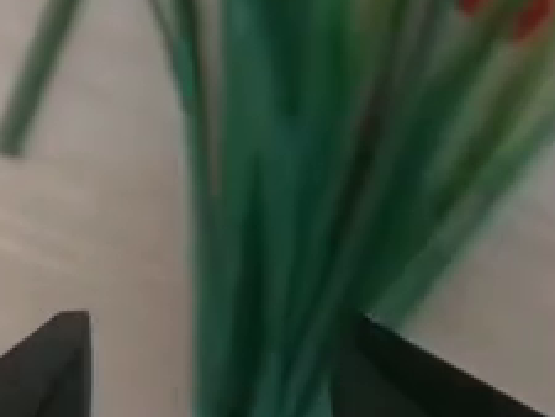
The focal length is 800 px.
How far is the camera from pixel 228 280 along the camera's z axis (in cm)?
13.7

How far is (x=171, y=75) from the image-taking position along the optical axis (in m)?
0.140

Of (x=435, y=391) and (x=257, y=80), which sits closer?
(x=435, y=391)

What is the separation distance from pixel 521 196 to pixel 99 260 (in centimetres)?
7.3

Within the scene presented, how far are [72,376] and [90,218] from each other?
2.50 inches

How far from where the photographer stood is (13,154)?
0.143 metres

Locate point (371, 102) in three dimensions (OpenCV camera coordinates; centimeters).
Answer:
(1.5, -1.7, 13.5)

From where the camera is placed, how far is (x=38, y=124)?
0.142m

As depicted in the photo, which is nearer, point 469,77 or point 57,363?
point 57,363

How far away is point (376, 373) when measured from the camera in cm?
9.0

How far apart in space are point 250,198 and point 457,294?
3.9 centimetres

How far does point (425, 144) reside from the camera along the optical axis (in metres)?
0.137

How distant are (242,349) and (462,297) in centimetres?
3.8

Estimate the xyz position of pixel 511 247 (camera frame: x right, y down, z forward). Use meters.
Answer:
(0.038, 0.007, 0.141)

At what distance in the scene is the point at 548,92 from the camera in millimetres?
138

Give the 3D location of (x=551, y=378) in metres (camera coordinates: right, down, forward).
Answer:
(0.045, 0.029, 0.144)

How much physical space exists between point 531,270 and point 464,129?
2.6 centimetres

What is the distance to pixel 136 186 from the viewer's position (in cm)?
14.3

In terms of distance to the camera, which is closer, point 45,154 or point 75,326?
point 75,326

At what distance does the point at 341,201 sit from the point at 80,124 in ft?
0.159

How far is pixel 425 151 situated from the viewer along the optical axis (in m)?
0.137
